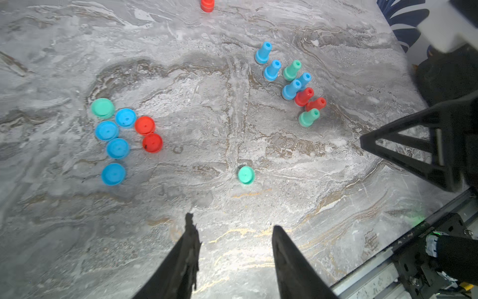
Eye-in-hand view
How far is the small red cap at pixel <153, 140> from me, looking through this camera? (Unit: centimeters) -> I'd estimate 23.3 cm.
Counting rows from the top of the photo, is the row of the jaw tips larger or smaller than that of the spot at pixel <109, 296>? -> The row number is smaller for the jaw tips.
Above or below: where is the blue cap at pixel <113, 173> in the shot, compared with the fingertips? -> The blue cap at pixel <113, 173> appears above the fingertips in the shot.
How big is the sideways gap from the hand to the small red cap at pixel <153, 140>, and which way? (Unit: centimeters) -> Something like 11.4 cm left.
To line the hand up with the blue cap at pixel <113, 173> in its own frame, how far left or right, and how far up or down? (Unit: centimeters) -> Move 15.5 cm left and 4.4 cm down.
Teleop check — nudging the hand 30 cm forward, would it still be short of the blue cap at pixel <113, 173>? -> No.
